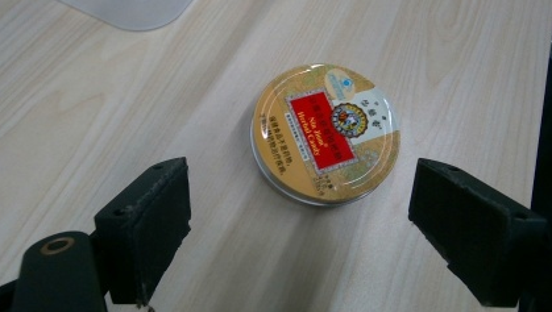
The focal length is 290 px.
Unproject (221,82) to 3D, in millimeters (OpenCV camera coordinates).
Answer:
(-31, -43, 165)

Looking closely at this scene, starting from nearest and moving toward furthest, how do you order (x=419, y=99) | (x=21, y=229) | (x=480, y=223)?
(x=480, y=223), (x=21, y=229), (x=419, y=99)

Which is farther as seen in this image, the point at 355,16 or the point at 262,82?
the point at 355,16

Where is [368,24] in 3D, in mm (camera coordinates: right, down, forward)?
(61, -88, 189)

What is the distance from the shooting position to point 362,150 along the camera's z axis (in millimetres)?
131

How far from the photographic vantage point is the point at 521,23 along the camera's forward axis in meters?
0.202

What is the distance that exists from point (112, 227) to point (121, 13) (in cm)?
16.4

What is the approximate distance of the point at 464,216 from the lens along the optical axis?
0.074 metres

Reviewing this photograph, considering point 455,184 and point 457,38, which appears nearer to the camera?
point 455,184

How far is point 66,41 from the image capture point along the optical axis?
0.542ft

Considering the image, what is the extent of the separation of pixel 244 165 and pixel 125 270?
0.089 meters

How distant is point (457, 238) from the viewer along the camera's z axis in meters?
0.076

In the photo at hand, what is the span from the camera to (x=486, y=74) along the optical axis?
184 millimetres

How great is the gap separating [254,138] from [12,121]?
0.128 metres

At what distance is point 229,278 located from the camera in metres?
0.130

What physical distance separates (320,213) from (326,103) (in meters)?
0.055

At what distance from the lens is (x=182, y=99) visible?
0.159 m

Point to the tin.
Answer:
[326, 133]
